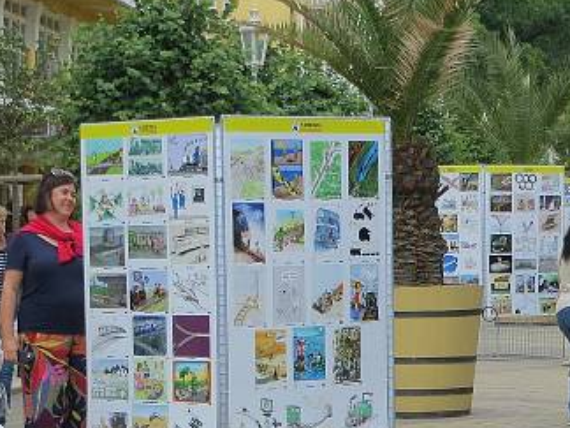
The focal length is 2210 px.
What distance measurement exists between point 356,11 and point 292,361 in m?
13.6

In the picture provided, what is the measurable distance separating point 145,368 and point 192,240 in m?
0.76

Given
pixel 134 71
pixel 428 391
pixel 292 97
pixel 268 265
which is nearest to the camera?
pixel 268 265

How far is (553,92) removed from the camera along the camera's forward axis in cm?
5374

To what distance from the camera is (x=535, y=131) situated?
52.2 metres

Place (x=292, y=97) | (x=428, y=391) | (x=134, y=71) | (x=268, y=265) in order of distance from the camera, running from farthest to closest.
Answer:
(x=292, y=97)
(x=134, y=71)
(x=428, y=391)
(x=268, y=265)

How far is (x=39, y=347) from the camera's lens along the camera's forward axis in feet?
40.3

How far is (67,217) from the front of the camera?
12458mm

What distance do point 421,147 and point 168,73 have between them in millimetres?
4913

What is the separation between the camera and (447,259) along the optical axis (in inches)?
1195

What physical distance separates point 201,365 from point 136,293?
56cm

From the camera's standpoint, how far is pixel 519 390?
74.0 feet

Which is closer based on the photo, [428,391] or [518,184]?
[428,391]

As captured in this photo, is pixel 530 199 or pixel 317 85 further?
pixel 317 85

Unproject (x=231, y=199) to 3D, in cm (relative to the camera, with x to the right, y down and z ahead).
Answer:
(-27, -7, 1127)

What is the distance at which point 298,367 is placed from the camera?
1147 cm

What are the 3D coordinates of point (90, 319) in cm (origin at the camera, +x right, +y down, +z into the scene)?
(-102, 56, 1178)

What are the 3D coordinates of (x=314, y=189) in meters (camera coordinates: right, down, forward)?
(0.15, -0.13, 11.49)

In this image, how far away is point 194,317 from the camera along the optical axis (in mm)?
11383

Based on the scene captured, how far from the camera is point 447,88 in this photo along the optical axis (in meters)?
24.8

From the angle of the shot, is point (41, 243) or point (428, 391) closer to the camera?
point (41, 243)

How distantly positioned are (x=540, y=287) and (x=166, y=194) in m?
17.6

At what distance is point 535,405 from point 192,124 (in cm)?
975
